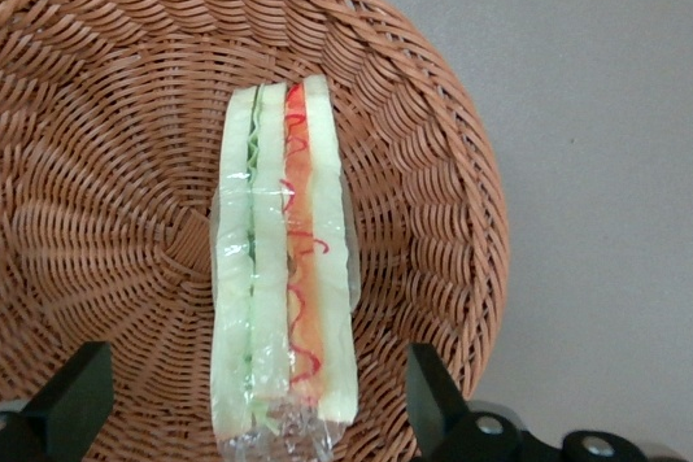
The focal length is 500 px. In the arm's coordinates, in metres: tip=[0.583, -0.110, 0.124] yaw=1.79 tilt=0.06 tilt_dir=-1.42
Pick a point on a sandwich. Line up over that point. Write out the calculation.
Sandwich: at (282, 279)
Going straight down, the gripper lands at: (264, 345)
Offset right in the picture ≈ 0.005 m
Offset up in the picture ≈ 0.016 m
Picture right, in the arm's axes = (cos(yaw), sin(yaw)) = (cos(1.79), sin(1.79)) = (-0.217, 0.976)
Picture up, in the arm's axes = (-sin(yaw), cos(yaw)) = (-0.976, -0.217)
Move = offset right * picture right + offset up * picture up = 0.005 * (-0.217, 0.976) + 0.016 * (-0.976, -0.217) = (-0.017, 0.001) m
New position = tip + move = (0.583, -0.110) + (-0.017, 0.001) = (0.566, -0.109) m
Length of the move = sqrt((-0.017)^2 + 0.001^2) = 0.017 m
Already lined up (within 0.02 m)? 0.017 < 0.02, so yes
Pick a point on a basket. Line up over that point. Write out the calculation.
Basket: at (38, 169)
Going straight down, the gripper lands at: (264, 345)
Offset right in the picture ≈ -0.135 m
Offset up in the picture ≈ 0.047 m
Picture right, in the arm's axes = (cos(yaw), sin(yaw)) = (cos(1.79), sin(1.79)) = (-0.217, 0.976)
Picture up, in the arm's axes = (-sin(yaw), cos(yaw)) = (-0.976, -0.217)
Move = offset right * picture right + offset up * picture up = -0.135 * (-0.217, 0.976) + 0.047 * (-0.976, -0.217) = (-0.017, -0.142) m
New position = tip + move = (0.583, -0.110) + (-0.017, -0.142) = (0.566, -0.252) m
Length of the move = sqrt((-0.017)^2 + (-0.142)^2) = 0.143 m
Already lined up (within 0.02 m)? 0.143 >= 0.02, so no
